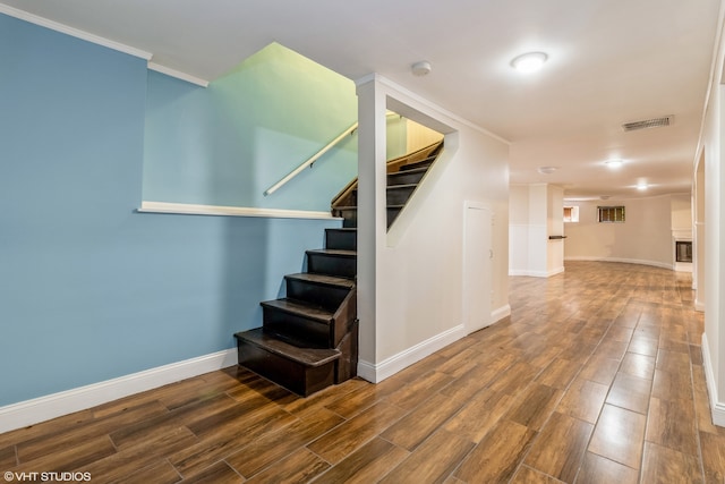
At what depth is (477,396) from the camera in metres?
2.32

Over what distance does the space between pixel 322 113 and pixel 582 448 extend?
3507 millimetres

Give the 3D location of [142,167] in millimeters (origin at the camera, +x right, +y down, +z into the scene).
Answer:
(-1515, -514, 2291)

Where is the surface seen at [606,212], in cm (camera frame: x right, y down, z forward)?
(884, -107, 1206)

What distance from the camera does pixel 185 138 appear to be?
2609 mm

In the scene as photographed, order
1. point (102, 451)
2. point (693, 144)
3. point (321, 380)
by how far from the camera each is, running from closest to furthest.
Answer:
point (102, 451) < point (321, 380) < point (693, 144)

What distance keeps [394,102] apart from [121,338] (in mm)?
2633

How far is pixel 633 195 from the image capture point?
10703mm

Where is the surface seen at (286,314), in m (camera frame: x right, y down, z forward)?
(-0.65, 0.61, 2.82)

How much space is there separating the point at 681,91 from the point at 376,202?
2.69 meters

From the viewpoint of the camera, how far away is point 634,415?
82.1 inches

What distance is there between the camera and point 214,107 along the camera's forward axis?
2.77 m

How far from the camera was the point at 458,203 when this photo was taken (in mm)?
3447

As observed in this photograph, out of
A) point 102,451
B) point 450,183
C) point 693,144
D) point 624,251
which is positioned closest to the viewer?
point 102,451

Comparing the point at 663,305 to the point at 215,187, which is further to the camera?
the point at 663,305

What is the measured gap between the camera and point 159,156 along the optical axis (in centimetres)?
248

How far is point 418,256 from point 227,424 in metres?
1.86

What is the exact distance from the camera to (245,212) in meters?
2.85

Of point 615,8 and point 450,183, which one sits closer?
point 615,8

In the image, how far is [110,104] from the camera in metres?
2.15

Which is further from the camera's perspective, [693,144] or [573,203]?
[573,203]

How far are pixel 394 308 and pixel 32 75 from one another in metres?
2.72

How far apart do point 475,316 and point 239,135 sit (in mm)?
3037
